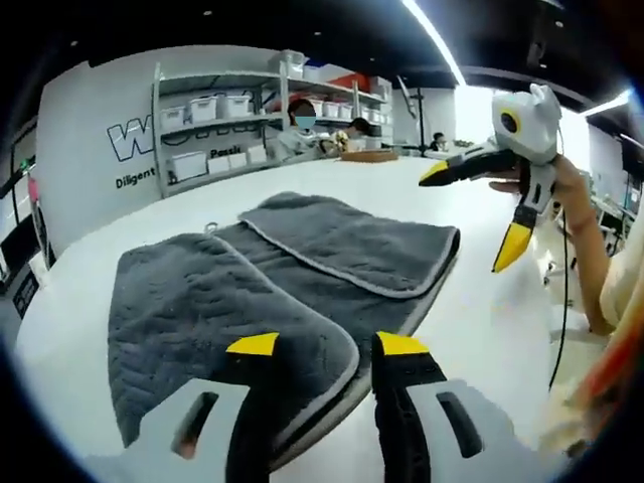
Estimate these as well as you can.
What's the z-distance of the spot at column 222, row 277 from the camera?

Around 0.189 m.

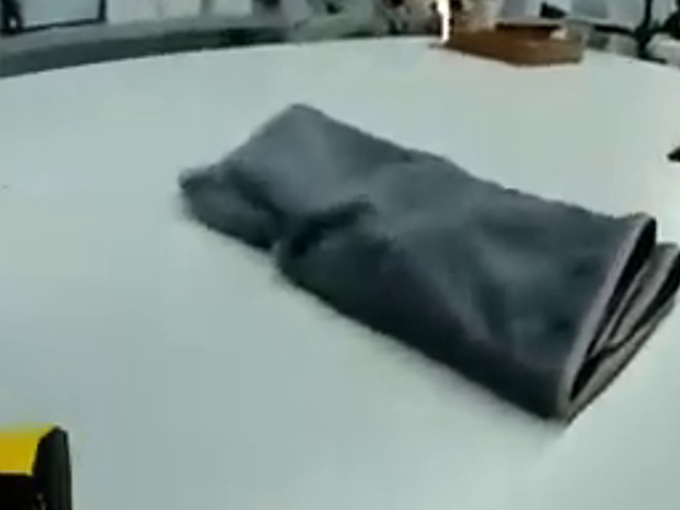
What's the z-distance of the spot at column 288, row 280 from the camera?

Around 0.350 m.

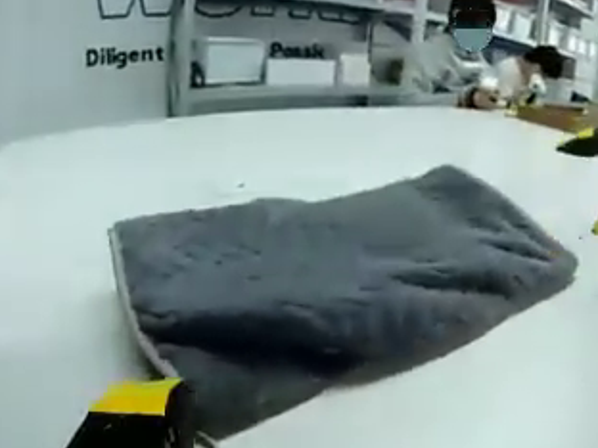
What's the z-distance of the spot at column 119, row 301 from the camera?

Around 0.278 m.

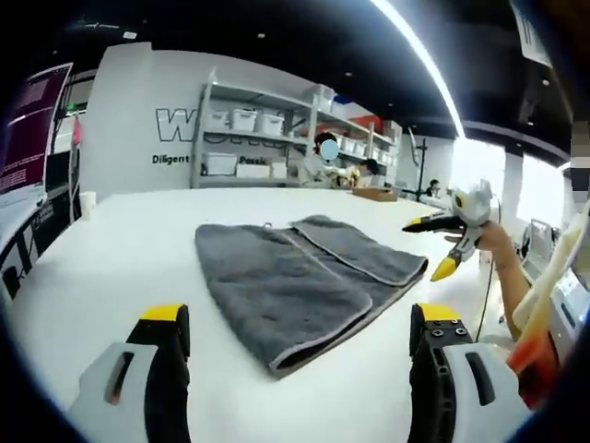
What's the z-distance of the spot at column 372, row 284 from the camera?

Around 0.281 m.

